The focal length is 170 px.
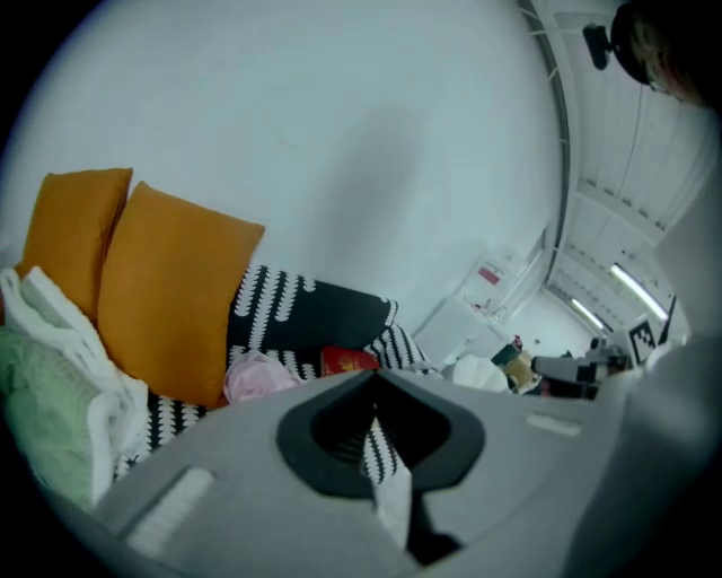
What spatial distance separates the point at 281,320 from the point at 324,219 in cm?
39.4

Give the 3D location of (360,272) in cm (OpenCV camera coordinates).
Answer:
(-1.5, -7.2, 74.9)

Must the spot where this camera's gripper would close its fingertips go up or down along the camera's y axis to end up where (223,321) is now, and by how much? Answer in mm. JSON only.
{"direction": "down", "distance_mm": 33}

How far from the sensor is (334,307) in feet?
2.328

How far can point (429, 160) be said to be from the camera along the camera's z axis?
562mm

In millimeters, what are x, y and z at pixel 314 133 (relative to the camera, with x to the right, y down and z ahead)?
(-142, -445, 378)

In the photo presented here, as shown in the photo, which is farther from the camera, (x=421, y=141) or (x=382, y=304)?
(x=382, y=304)

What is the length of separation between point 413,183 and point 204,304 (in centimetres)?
79.0

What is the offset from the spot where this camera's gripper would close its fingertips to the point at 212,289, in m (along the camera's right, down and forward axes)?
(-0.380, -0.052, 0.229)

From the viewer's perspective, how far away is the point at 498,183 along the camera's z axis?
0.764 metres

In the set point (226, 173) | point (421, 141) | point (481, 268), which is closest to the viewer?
point (226, 173)

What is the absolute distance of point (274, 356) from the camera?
61.5cm

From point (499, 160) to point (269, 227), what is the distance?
1.199m

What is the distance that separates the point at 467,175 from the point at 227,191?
980mm

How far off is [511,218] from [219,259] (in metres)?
1.718

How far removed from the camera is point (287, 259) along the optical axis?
567 mm

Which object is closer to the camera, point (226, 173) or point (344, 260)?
point (226, 173)

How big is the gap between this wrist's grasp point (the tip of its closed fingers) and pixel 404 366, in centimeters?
74.0

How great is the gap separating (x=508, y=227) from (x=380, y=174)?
1.206 meters

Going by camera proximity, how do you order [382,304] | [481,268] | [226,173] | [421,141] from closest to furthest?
[226,173] < [421,141] < [382,304] < [481,268]

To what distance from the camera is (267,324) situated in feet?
1.862

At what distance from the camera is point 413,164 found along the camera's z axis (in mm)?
551

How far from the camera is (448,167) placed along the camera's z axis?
60.8 centimetres

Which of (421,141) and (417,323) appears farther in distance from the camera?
(417,323)

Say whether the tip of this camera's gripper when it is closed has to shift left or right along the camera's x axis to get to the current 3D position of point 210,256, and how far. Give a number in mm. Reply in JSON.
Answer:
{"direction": "left", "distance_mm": 387}

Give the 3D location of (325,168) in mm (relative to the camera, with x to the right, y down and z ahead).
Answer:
(-118, -370, 454)

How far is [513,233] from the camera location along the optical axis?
1.156 meters
